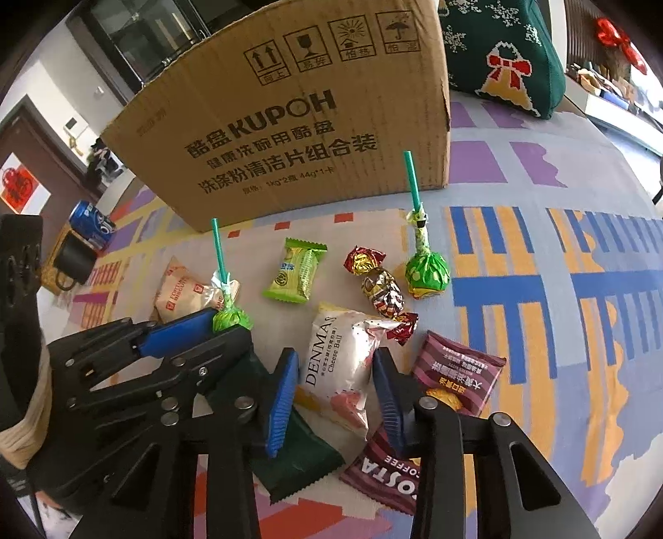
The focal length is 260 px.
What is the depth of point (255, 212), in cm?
19.8
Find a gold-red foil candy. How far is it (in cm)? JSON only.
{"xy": [379, 286], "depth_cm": 12.7}
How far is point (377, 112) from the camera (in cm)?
11.2
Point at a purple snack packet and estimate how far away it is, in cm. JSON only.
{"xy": [456, 377], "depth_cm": 10.4}
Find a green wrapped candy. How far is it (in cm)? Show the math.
Location: (296, 274)
Edge pixels: (283, 302), (306, 240)
Size in the image = √((306 - 283)² + (302 - 240)²) = 66 px
True size ≈ 4.3 cm
Distance = focal length × true size / size in the image = 260 × 4.3 / 66 = 16.9 cm
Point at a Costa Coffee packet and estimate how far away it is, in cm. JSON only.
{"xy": [385, 473], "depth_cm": 9.4}
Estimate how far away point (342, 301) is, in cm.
15.0
